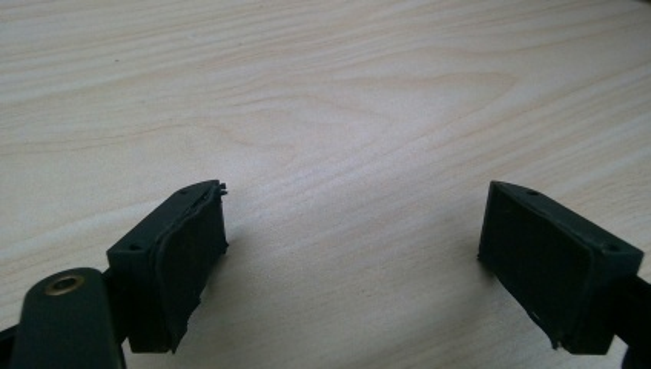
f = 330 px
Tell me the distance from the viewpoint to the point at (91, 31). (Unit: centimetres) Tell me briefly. Depth: 15.1cm.
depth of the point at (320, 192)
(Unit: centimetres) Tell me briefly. 11.2cm from the camera.
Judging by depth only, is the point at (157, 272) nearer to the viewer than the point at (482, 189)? Yes.
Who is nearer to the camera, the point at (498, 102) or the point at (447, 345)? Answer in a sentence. The point at (447, 345) is nearer.
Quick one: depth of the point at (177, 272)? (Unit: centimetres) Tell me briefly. Depth: 6.6cm.
